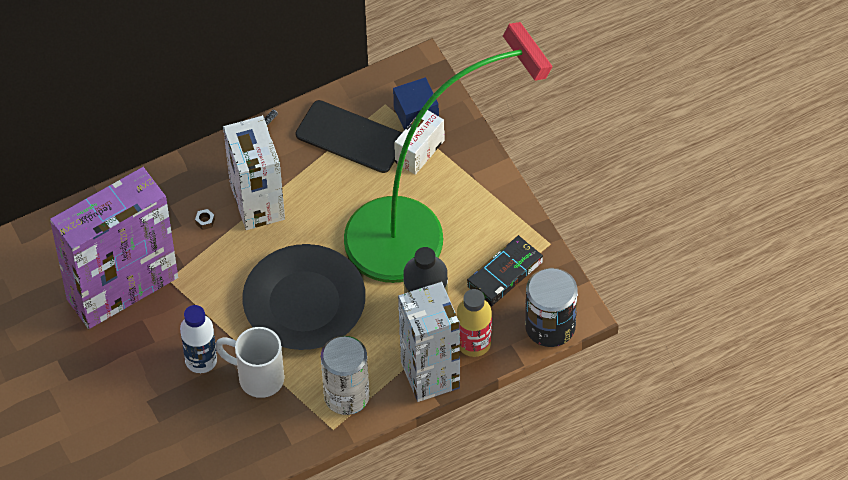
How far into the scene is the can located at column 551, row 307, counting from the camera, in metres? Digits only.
4.64

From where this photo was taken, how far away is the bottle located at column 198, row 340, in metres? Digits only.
4.64

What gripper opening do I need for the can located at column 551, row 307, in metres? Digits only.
0.07

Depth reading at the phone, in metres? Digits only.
4.92

